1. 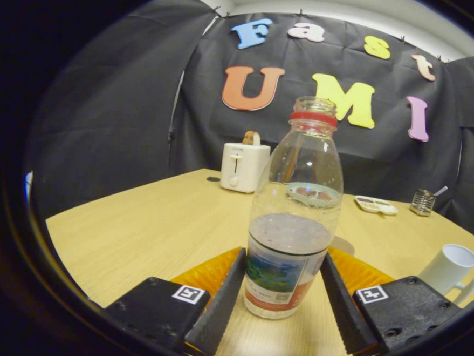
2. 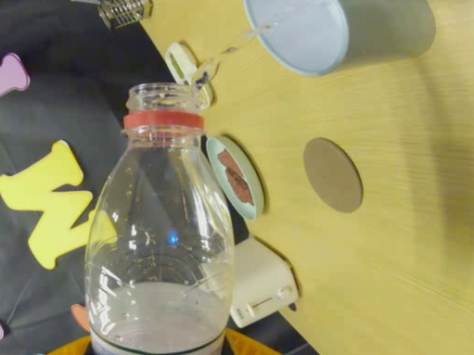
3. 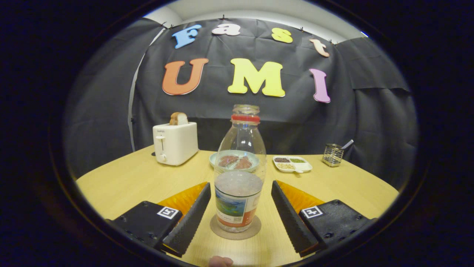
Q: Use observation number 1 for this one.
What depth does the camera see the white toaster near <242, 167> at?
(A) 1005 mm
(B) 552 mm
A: B
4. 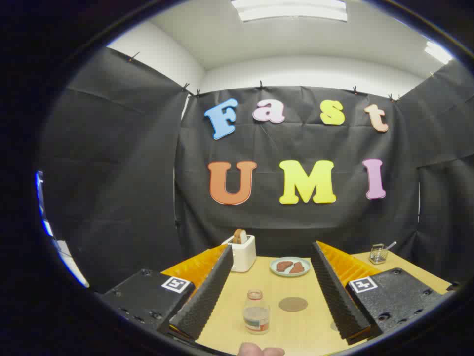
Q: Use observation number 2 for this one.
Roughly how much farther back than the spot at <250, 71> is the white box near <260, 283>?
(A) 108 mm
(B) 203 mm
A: B
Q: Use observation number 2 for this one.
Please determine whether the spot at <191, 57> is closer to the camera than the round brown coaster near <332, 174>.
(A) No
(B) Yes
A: A
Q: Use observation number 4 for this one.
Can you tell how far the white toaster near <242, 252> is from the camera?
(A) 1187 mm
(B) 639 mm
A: B
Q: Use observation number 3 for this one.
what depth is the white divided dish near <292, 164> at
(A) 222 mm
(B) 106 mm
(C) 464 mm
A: C
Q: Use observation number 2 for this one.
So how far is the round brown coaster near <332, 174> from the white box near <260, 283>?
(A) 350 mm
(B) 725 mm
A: A
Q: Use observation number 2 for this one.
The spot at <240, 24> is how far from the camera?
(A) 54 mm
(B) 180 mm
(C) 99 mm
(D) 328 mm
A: D
